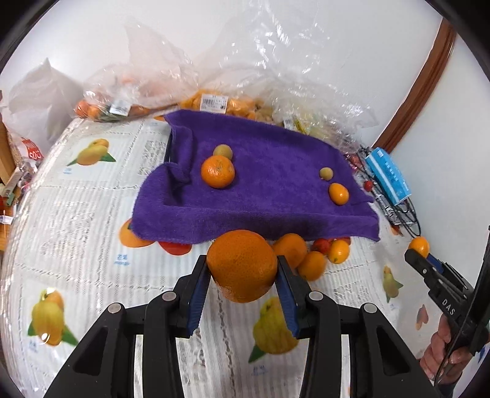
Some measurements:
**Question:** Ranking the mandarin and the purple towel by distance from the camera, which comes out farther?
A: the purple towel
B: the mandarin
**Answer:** A

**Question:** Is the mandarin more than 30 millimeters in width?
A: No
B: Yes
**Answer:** B

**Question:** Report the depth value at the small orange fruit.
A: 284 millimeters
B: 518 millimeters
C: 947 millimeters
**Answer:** A

